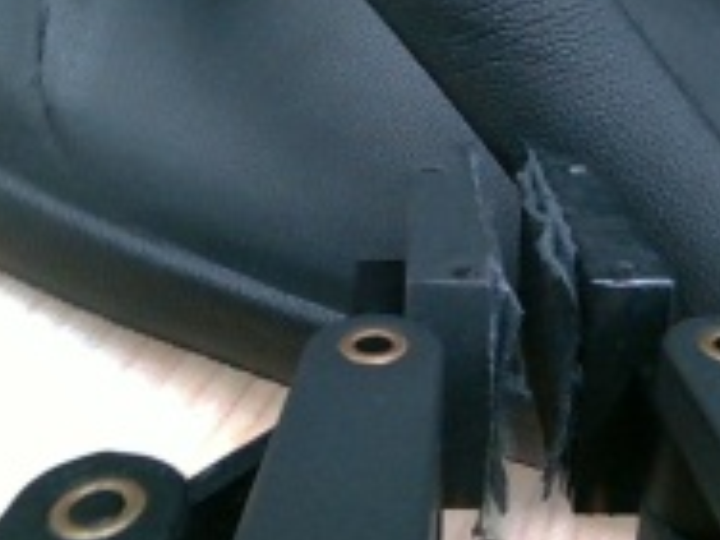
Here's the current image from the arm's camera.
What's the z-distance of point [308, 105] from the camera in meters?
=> approx. 0.13 m
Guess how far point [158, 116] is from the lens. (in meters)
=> approx. 0.12 m
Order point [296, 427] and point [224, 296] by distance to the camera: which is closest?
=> point [296, 427]
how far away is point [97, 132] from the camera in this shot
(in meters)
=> approx. 0.12 m
